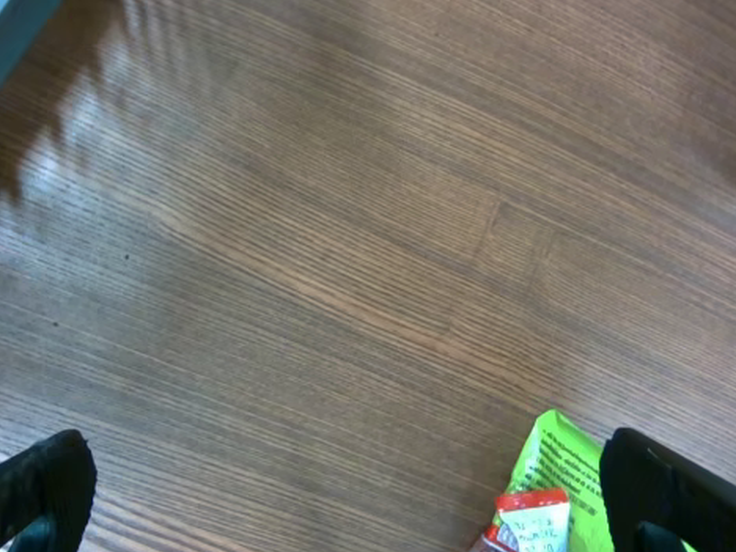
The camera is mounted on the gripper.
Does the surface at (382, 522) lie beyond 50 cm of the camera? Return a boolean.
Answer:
False
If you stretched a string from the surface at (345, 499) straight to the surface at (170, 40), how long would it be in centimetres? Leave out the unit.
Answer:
25.3
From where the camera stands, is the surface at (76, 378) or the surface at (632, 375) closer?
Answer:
surface at (76, 378)
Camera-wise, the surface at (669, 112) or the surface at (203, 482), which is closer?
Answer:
surface at (203, 482)
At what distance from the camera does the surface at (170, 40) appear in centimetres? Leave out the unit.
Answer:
26.4
